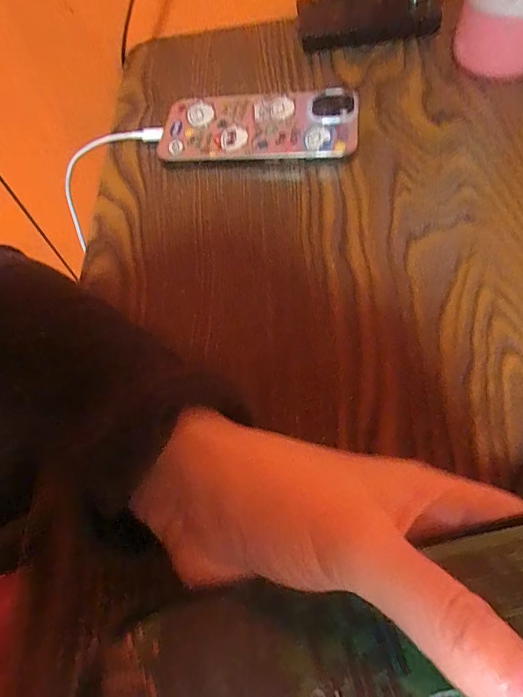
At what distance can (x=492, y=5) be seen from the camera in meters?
0.278

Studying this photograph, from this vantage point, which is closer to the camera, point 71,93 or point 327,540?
point 327,540

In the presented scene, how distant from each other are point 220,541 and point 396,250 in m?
0.196

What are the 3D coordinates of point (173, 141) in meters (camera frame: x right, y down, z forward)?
(-0.062, -0.146, 0.306)

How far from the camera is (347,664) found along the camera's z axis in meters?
0.105

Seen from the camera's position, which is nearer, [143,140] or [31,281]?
[31,281]

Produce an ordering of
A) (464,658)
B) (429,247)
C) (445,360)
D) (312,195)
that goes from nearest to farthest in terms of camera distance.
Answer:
(464,658)
(445,360)
(429,247)
(312,195)

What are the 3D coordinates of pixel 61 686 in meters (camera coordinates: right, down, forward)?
(-0.080, 0.135, 0.173)

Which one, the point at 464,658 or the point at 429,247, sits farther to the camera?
the point at 429,247

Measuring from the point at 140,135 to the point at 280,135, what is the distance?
109 mm

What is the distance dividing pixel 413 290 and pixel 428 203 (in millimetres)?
64

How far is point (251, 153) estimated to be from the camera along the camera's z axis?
0.975 feet

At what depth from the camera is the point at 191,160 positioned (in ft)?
0.999

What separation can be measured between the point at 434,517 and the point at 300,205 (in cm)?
20.9

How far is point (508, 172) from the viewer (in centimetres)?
27.9

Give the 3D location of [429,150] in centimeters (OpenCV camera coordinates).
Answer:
(11.3, -13.3, 29.1)

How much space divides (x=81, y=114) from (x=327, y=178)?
25.1cm

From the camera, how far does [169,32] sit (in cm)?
38.5

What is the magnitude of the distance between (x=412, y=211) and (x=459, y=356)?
9.9 cm

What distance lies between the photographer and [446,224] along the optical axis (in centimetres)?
26.1

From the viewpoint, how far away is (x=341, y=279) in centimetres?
25.2

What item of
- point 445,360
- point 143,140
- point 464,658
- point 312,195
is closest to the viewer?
point 464,658

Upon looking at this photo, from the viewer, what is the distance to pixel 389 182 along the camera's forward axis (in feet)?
0.917
